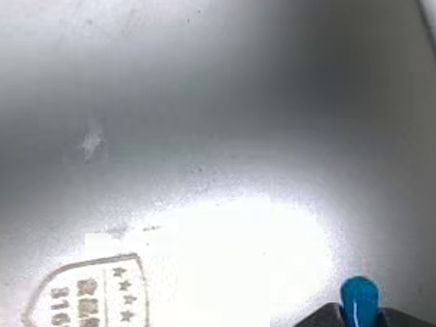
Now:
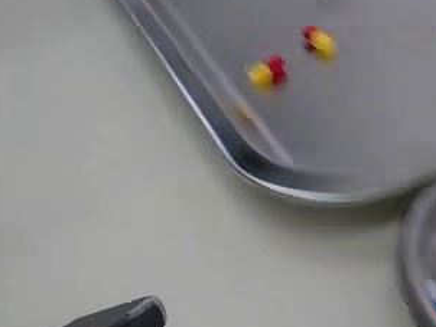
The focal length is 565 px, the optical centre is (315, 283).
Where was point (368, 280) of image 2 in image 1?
out of view
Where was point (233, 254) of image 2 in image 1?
out of view
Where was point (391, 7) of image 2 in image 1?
out of view
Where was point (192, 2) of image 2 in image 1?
out of view
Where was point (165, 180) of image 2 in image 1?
out of view
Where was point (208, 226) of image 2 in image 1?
out of view
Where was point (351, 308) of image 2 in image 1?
out of view
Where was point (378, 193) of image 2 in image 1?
out of view
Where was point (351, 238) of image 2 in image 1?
out of view
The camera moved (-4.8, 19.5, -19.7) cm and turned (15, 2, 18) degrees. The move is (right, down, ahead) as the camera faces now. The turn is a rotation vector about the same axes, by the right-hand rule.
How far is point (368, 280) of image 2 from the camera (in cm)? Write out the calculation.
In image 1: out of view, so can't triangulate
Depth ~ 18.8 cm
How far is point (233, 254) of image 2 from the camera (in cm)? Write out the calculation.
In image 1: out of view, so can't triangulate
Depth ~ 20.0 cm
